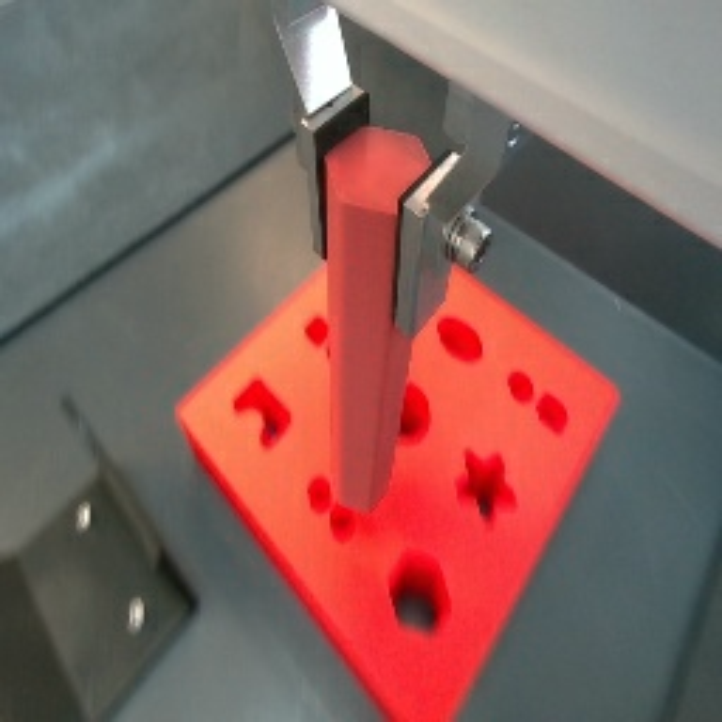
[request] How long would a straight line from pixel (258, 235) to pixel (664, 297) be? Use mm. A rough figure will do. Digits only.
[reply] 398
[request] ok so pixel (664, 297) and pixel (258, 235), which one is further away from the camera in this shot
[reply] pixel (258, 235)
[request] In this picture, how far from the camera is pixel (303, 80)? Use mm. A rough figure will do. Digits only.
[reply] 120
[request] What is the depth value of pixel (159, 500)? Use mm. A rough figure will do. Digits only.
[reply] 334
[request] For the log: distance between pixel (159, 500) and pixel (334, 221)? Use mm. A rough figure will do. Digits only.
[reply] 277
[request] What's the depth of pixel (334, 221) in this frame? Use mm. A rough figure will do. Digits only.
[reply] 122
